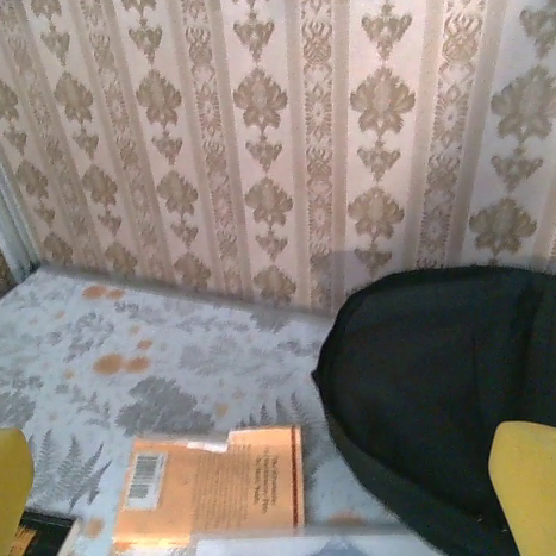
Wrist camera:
Wrist image vertical direction from the gripper axis for the orange printed page located at (187, 487) ... down
the orange printed page located at (187, 487) distance along gripper axis ... 24.6 cm
sideways offset of the orange printed page located at (187, 487) from fingertips ... 6.5 cm left
the bag located at (436, 356) lateral displacement from the jaws ... 17.6 cm right
